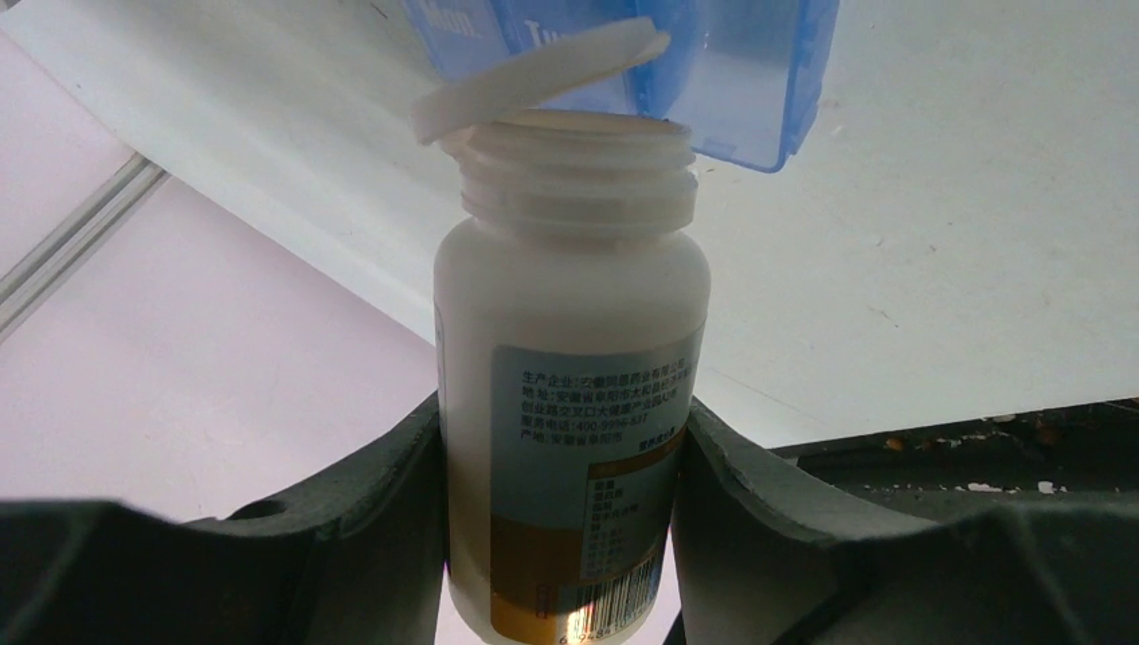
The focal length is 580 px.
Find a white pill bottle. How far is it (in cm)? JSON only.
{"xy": [575, 282], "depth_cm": 8.4}
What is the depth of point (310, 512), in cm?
6.8
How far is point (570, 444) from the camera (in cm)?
9.2
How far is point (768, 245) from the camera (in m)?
0.162
